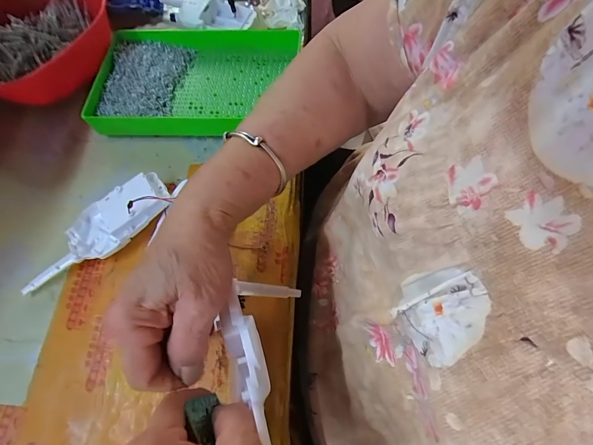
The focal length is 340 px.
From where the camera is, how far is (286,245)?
0.338 meters

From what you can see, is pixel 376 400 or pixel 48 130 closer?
pixel 376 400

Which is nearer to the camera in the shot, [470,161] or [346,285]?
[470,161]

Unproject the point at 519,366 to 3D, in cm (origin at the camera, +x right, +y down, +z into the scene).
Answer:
(9.6, 6.2, 14.5)

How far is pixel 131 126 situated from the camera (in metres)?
0.382

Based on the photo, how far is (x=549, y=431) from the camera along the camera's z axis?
0.442 feet

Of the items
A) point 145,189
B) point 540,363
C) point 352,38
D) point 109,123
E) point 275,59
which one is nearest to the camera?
point 540,363

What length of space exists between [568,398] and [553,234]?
0.066m

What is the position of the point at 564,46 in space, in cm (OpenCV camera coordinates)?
(11.0, -7.2, 13.7)

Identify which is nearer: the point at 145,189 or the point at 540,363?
the point at 540,363

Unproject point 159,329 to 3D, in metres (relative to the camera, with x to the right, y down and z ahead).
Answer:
(-0.083, 0.065, 0.203)

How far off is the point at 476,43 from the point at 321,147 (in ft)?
0.457

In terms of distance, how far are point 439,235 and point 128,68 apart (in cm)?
42.1

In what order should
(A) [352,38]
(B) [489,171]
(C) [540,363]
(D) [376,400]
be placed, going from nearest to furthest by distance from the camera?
(C) [540,363] < (B) [489,171] < (D) [376,400] < (A) [352,38]

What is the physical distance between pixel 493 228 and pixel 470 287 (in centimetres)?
3.2

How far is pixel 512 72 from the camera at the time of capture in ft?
0.513

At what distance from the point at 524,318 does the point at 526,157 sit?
72mm

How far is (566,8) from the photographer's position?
14.0 cm

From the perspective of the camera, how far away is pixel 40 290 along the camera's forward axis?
1.082 feet

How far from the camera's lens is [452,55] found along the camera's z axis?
18.9cm

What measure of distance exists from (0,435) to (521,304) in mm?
398

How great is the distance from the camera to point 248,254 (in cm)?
33.9

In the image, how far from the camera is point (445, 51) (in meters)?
0.190
